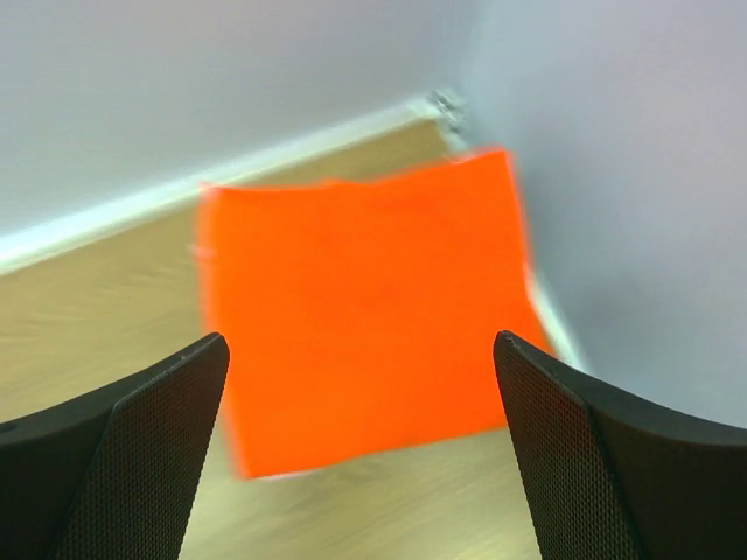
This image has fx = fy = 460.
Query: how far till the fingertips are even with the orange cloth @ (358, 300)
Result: 4.9 inches.
